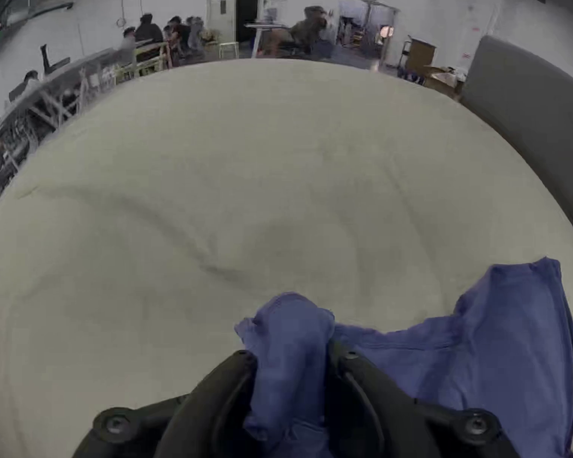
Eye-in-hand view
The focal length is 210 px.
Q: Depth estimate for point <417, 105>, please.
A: 0.515 m or so.
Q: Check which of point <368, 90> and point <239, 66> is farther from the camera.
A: Point <239, 66> is deeper.
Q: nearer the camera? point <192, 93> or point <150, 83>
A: Point <192, 93>, it seems.
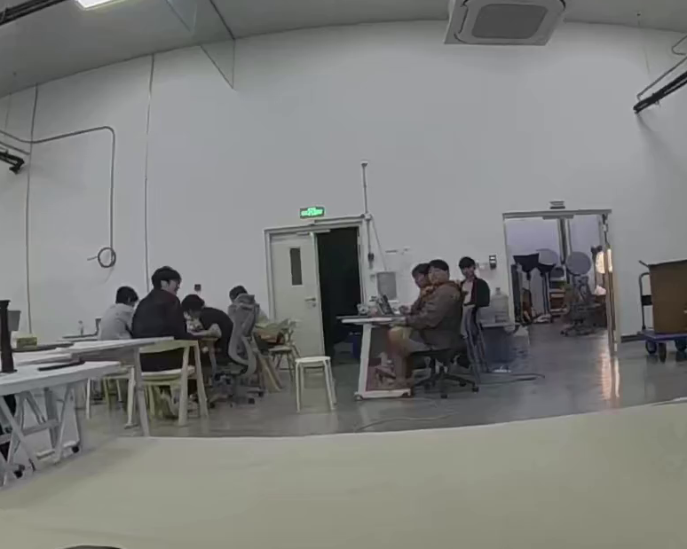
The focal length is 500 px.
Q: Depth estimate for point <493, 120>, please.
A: 7.245 m or so.
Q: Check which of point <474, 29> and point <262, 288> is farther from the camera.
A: Point <262, 288> is deeper.
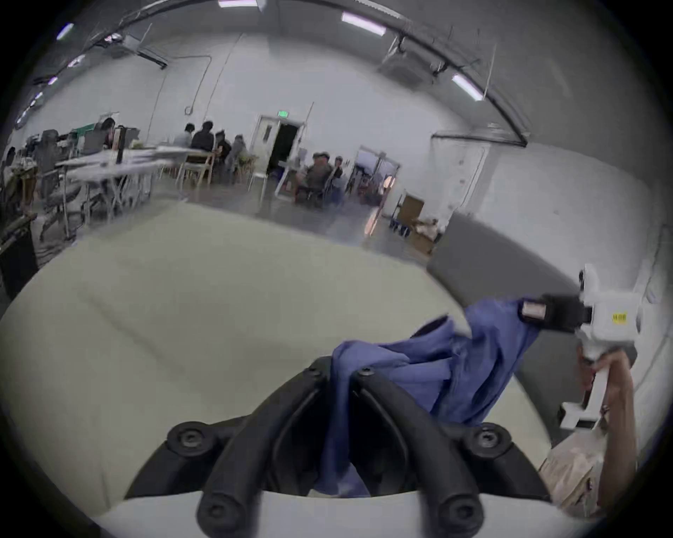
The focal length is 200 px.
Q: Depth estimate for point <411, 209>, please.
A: 5.261 m or so.
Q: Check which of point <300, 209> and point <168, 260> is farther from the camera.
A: Point <300, 209> is deeper.
